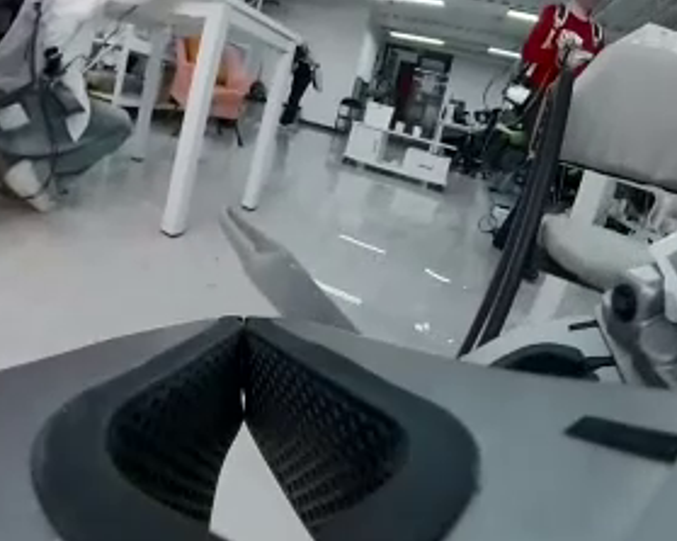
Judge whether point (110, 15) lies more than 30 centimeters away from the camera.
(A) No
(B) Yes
(B)
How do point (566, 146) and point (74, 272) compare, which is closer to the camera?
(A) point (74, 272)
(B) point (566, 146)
(B)
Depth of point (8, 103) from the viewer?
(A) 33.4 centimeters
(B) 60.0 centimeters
(B)
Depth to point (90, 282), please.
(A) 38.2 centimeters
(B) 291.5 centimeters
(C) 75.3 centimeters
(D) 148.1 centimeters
(C)
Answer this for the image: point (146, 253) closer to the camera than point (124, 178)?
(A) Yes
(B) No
(A)
